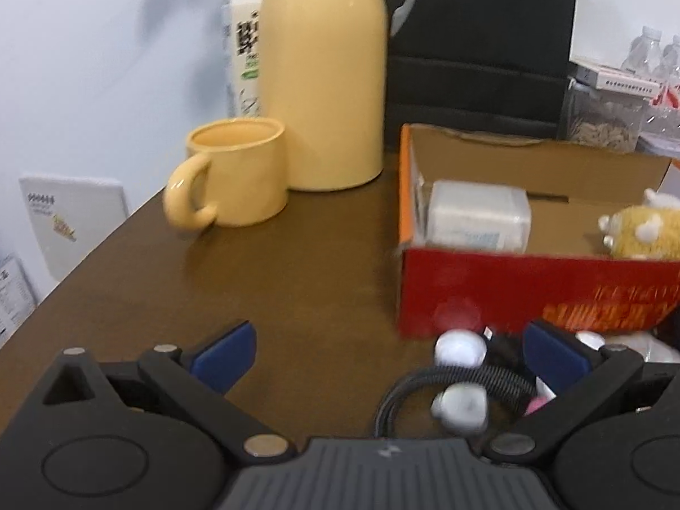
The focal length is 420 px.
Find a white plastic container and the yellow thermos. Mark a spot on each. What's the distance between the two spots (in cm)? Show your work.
White plastic container: at (478, 218), depth ≈ 32.7 cm
Yellow thermos: at (326, 69), depth ≈ 37.8 cm
Gap in the image plane ≈ 19.2 cm
Depth gap = 37.8 − 32.7 = 5.1 cm
Total distance = √(gap in the image plane² + depth gap²) = √(19.2² + 5.1²) = 19.9 cm
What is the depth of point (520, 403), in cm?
19.5
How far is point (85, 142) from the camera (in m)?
0.732
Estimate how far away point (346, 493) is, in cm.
4.8
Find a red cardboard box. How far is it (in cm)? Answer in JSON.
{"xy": [591, 288], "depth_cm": 22.9}
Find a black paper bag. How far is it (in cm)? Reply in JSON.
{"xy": [484, 29], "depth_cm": 47.9}
